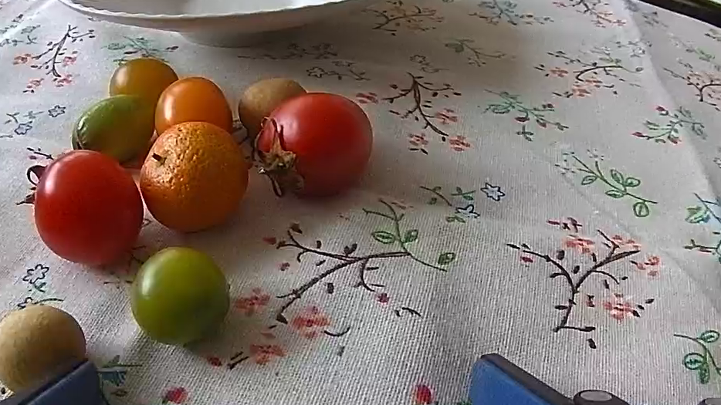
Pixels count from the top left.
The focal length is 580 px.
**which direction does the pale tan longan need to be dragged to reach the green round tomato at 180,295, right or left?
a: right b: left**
a

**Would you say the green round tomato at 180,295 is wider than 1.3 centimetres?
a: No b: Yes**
b

